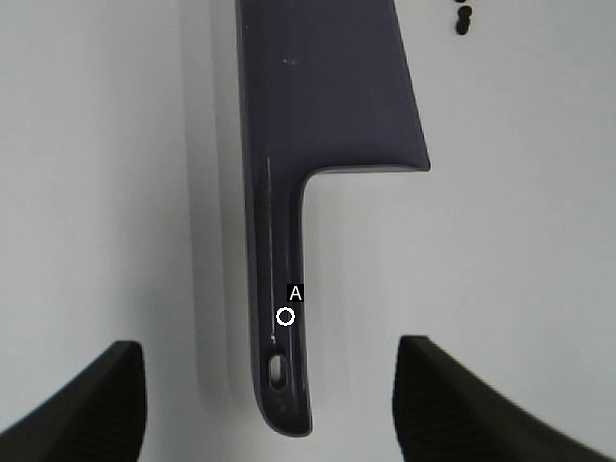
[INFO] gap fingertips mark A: 19.1cm
